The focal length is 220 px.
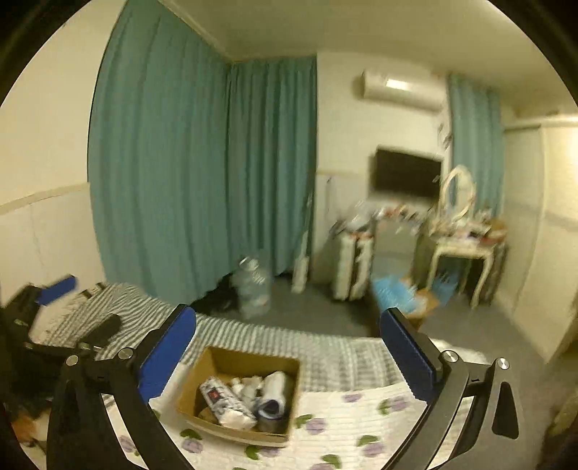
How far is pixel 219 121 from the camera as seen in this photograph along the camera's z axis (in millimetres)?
1765

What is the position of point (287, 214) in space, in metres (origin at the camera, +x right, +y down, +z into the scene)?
(-0.008, -0.272, 2.184)

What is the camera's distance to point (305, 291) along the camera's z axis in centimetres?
209.6

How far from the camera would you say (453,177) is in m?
1.668

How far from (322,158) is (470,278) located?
1.988 m

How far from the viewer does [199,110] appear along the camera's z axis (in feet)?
4.730

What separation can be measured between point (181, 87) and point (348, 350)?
1.758 m

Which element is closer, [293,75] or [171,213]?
[171,213]

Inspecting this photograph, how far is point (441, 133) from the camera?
5.325 ft

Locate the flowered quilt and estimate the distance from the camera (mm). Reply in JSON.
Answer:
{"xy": [361, 416], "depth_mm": 355}

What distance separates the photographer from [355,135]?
1.823 m

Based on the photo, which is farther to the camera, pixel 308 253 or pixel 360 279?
pixel 308 253

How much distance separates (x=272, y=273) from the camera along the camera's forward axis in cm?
233.1

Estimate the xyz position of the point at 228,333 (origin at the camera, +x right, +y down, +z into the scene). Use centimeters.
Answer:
(-17.7, 26.9, 60.6)

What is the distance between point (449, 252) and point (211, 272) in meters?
2.114

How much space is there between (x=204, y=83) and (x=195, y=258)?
4.776 ft

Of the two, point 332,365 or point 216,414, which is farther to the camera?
point 332,365

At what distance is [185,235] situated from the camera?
1514 mm
